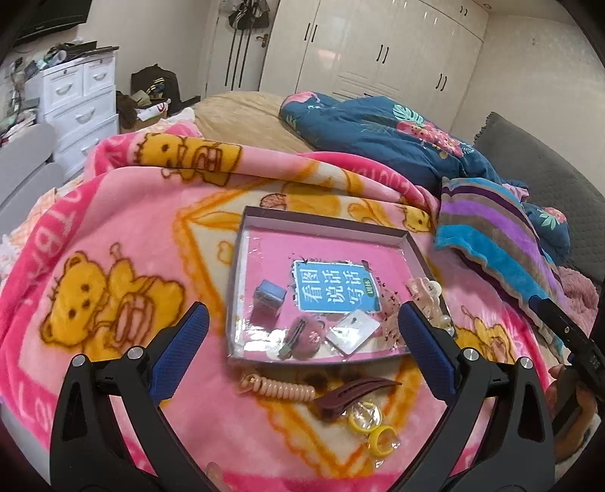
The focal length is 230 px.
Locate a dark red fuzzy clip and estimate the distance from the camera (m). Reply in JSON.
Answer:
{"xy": [308, 337], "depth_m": 0.229}

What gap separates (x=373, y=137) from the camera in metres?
0.587

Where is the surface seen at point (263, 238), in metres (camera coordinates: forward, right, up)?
(0.361, -0.061, 0.005)

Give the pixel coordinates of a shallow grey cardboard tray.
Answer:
(242, 246)

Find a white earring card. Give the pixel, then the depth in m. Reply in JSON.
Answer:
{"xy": [352, 331], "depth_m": 0.268}

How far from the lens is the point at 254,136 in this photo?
2.321 feet

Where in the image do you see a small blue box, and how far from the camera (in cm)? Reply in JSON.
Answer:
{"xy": [269, 296], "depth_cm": 24.0}

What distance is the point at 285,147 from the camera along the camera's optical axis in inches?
27.20

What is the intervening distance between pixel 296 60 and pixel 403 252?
250.3 cm

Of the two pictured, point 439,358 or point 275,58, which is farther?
point 275,58

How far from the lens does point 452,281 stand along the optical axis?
39.6cm

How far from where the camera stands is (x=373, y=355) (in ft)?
0.844

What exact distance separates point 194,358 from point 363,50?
2825 mm

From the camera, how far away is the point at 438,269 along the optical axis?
412mm

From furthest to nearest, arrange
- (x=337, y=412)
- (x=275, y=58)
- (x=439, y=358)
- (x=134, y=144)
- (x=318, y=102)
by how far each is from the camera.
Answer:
(x=275, y=58)
(x=318, y=102)
(x=134, y=144)
(x=337, y=412)
(x=439, y=358)

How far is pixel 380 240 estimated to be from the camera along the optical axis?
0.423 metres

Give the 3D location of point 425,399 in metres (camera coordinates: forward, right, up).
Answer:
(0.219, 0.159, -0.204)

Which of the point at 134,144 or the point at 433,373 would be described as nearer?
the point at 433,373

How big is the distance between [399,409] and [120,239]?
1.453 ft

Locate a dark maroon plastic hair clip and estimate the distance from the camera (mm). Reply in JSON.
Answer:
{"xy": [350, 394], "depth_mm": 196}

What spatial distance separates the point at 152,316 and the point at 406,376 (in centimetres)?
32.4

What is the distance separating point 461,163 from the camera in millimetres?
557

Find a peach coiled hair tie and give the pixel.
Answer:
[278, 388]
